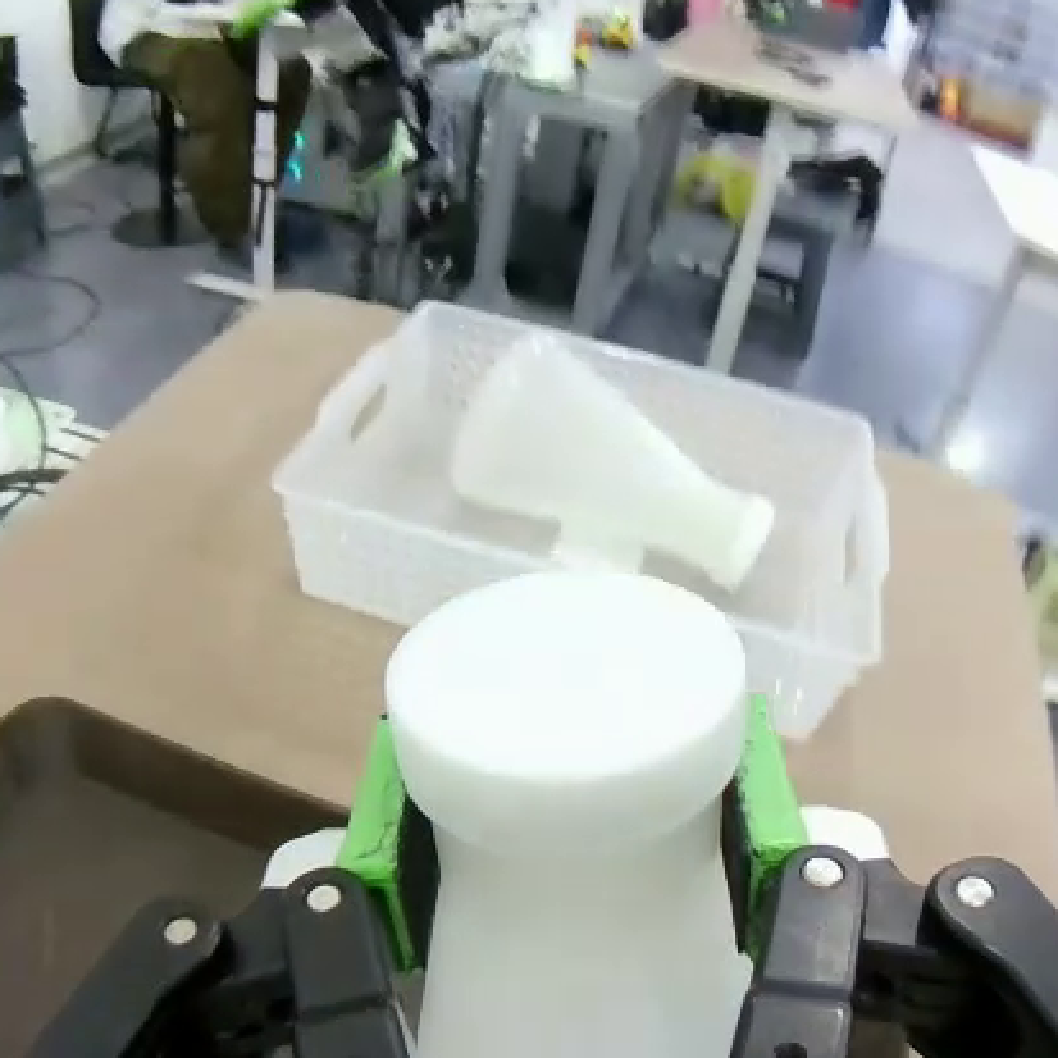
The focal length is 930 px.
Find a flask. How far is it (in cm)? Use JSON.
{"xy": [600, 488], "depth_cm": 48.5}
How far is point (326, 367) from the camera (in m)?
0.630
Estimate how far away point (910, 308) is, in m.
3.230
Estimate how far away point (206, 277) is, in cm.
251.9
